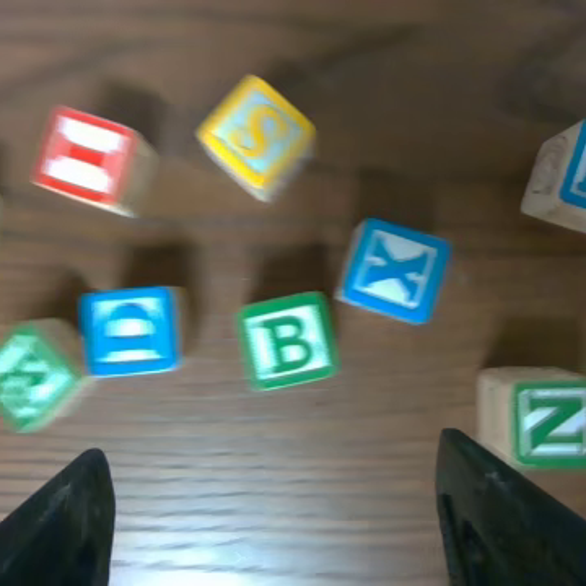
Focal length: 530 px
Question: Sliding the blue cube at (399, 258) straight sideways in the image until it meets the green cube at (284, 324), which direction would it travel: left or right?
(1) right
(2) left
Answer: (2) left

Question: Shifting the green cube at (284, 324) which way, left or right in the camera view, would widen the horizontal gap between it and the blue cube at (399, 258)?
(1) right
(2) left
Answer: (2) left

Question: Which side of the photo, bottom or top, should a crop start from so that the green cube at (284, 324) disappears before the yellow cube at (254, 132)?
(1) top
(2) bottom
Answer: (2) bottom

